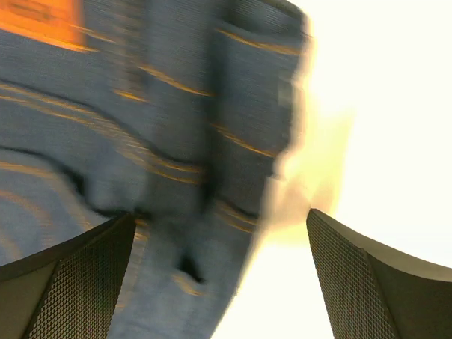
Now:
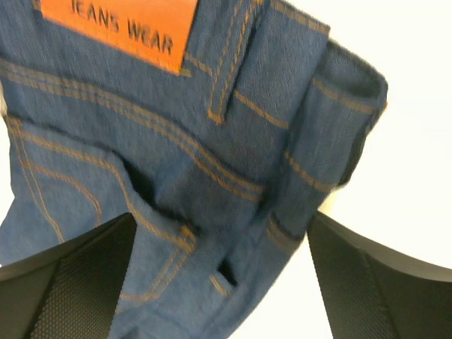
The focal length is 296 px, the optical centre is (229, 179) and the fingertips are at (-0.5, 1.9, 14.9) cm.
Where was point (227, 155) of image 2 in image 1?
[153, 138]
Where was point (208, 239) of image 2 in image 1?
[161, 234]
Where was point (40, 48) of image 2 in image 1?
out of view
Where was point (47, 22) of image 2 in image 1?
out of view
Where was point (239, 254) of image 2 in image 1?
[198, 248]
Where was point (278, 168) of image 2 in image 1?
[209, 141]
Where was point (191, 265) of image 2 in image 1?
[150, 265]
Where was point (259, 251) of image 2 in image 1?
[219, 241]
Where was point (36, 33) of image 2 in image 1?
out of view
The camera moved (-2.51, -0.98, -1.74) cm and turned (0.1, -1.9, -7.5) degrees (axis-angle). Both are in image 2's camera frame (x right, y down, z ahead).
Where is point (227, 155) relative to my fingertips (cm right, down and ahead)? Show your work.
Same point in image 1: (153, 138)
Lens distortion: small
With the camera's turn undone = (153, 138) rotated by (-0.1, 1.9, 7.5) degrees = (169, 130)
Parallax in x = 169 − 227 = -58 px
Pixels from centre = 169 − 229 = -60 px
Depth = (focal length × move right − pixels from centre × move ahead) ÷ parallax = (296 × (-2.51) − (-60) × (-1.74)) ÷ (-58) = (-742.96 − 104.4) ÷ (-58) = -847.36 ÷ (-58) = 14.6 cm
Right of the camera = (x − centre x) × depth ÷ focal length = (227 − 229) × 14.6 ÷ 296 = -0.1 cm
Down from the camera = (y − centre y) × depth ÷ focal length = (155 − 179) × 14.6 ÷ 296 = -1.2 cm
Offset = (right, down, depth) − fingertips = (-0.1, -1.2, 14.6) − (-0.5, 1.9, 14.9) = (0.4, -3.1, -0.3) cm
Between the fingers? no
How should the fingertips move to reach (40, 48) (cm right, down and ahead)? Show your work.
Same point in image 1: out of view, so can't triangulate
Estimated depth ≈ 14.3 cm
Right of the camera ≈ -9.3 cm
Down from the camera ≈ -6.4 cm
Offset = (right, down, depth) − fingertips = (-9.3, -6.4, 14.3) − (-0.5, 1.9, 14.9) = (-8.8, -8.3, -0.6) cm
Between the fingers? no
